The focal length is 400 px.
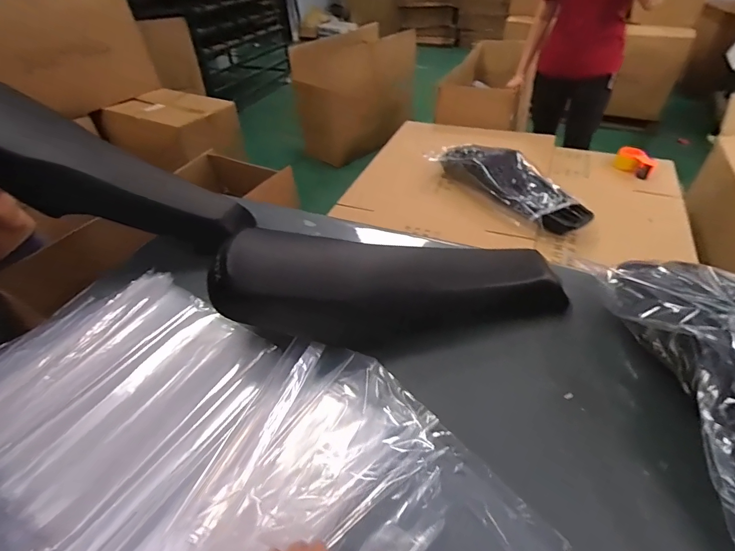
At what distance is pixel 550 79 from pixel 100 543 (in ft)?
6.723

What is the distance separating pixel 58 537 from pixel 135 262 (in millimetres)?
571

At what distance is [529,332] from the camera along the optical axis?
25.77 inches

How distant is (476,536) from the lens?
456 millimetres

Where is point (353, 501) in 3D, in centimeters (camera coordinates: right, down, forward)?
(-1.8, 27.9, 48.8)

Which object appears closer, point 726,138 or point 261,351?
point 261,351

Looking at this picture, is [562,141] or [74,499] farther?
[562,141]

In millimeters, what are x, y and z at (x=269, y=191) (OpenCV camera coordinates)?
(-310, -268, 1255)

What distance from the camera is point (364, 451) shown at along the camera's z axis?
531 millimetres

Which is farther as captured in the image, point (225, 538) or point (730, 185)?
point (730, 185)

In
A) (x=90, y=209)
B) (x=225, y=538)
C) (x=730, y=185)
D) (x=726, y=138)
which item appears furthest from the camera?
(x=726, y=138)

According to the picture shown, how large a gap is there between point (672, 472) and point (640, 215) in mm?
953

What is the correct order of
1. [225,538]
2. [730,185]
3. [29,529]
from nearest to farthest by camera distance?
[225,538]
[29,529]
[730,185]

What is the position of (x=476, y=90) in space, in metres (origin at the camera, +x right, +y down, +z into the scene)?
(0.487, -0.826, 1.765)

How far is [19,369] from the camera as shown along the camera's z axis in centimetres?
66.0

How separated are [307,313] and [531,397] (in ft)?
1.250

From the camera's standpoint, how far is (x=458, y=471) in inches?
20.05

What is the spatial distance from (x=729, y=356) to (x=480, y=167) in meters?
0.951

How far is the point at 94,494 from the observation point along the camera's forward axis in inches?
20.24

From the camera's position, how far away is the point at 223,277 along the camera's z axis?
1.927 ft

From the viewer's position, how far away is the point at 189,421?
57.6cm

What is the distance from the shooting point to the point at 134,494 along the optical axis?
0.509 metres

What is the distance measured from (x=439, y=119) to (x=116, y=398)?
172.8cm
